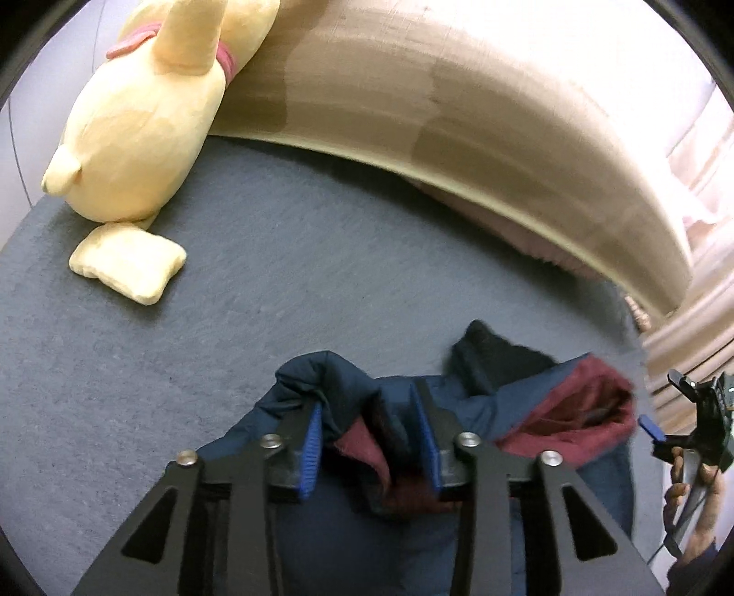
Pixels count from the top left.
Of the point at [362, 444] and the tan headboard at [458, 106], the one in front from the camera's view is the point at [362, 444].
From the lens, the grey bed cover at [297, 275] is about 234mm away.
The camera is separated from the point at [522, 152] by 255mm.
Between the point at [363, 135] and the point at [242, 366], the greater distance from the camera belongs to the point at [363, 135].
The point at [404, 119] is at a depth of 256mm.
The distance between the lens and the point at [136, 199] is 143mm.
